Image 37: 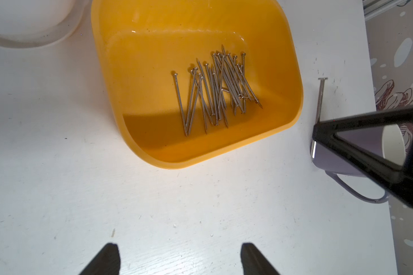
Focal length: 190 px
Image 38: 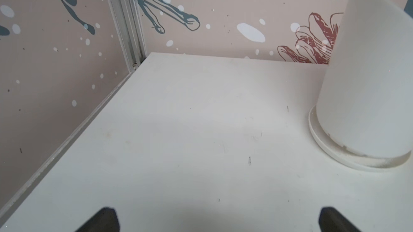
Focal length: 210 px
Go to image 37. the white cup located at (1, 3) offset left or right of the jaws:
4.3 inches to the left.
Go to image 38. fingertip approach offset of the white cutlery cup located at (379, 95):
4.3 inches.
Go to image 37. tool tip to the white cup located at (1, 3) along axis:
3.0 inches.
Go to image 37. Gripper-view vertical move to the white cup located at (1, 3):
Up.
